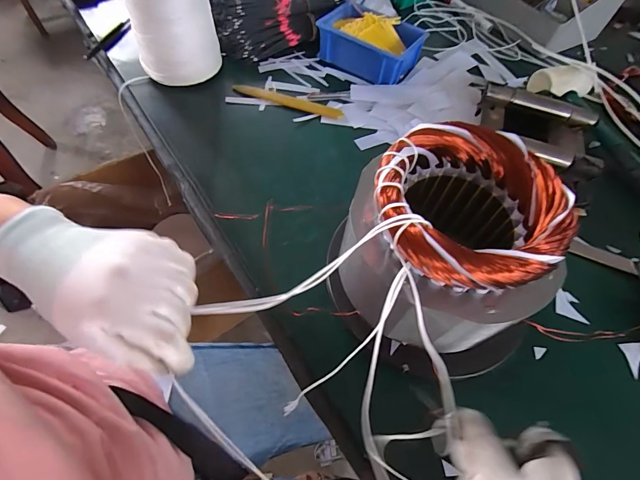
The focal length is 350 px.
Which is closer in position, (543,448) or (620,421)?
(543,448)

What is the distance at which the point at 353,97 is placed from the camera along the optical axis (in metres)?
0.517

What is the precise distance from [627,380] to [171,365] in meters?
0.393

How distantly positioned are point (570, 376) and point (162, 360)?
34.9 cm

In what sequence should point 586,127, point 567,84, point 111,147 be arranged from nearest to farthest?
1. point 586,127
2. point 567,84
3. point 111,147

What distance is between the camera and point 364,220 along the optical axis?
9.64 inches

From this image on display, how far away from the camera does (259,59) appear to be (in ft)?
1.813

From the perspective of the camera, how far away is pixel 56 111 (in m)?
1.580

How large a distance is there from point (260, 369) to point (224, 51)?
19.12 inches

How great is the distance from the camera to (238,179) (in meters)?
0.418

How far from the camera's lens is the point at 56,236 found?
0.842 ft

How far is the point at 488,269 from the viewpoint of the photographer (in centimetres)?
19.8

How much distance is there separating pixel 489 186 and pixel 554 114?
0.936 ft

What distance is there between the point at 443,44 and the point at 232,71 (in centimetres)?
37.1

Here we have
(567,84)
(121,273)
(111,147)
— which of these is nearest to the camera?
(121,273)

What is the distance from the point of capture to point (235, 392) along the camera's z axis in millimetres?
455

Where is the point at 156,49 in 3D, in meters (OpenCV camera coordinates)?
(-0.220, -0.256, 0.459)

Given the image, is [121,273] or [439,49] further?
[439,49]

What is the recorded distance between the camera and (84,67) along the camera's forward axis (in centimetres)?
168.2

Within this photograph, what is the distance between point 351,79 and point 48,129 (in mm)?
1549

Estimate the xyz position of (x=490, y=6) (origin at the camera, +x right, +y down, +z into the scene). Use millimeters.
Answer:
(311, -427, 636)

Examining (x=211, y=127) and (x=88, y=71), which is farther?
(x=88, y=71)

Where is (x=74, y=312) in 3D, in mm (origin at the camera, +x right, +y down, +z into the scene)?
(-163, 48, 226)
